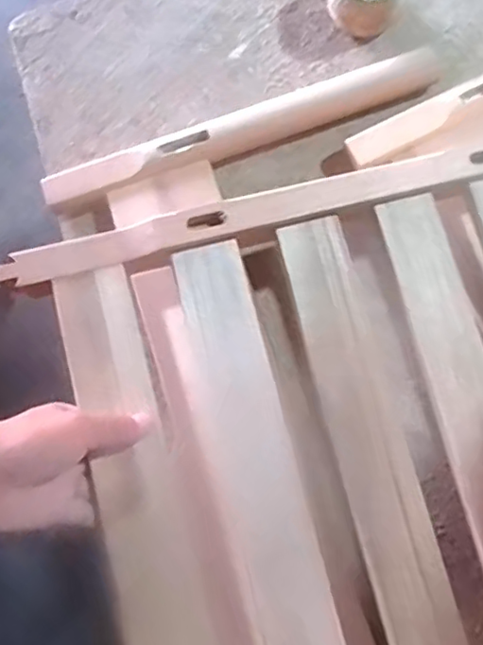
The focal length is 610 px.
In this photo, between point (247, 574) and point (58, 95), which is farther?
point (58, 95)

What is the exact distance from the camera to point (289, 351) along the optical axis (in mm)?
670

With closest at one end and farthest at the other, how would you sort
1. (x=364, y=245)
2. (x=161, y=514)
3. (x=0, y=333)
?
(x=161, y=514) → (x=364, y=245) → (x=0, y=333)

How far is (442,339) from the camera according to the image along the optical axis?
1.803 ft

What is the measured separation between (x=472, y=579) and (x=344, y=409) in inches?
9.28

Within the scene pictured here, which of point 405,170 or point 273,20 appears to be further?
point 273,20

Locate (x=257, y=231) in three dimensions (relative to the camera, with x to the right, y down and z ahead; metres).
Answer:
(0.015, -0.081, 0.534)

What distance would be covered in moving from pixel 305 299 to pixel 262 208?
0.09m

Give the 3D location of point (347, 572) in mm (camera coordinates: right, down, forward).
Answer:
(107, 247, 637)

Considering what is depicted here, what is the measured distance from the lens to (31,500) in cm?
47.4

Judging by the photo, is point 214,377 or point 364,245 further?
point 364,245

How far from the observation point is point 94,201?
686 mm

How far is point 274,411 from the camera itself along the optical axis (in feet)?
1.78

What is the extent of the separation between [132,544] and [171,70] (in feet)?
1.72

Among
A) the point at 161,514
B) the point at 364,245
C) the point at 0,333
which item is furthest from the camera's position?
the point at 0,333

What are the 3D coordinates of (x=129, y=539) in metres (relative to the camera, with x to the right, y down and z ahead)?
(-0.087, 0.167, 0.506)

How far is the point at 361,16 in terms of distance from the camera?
657 millimetres

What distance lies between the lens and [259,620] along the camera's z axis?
55.1 centimetres

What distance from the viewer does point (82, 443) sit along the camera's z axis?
463 mm

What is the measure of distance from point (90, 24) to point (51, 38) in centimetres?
5.1

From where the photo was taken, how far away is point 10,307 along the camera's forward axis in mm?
1447

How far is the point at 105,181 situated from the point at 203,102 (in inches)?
6.14

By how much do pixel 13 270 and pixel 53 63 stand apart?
13.97 inches
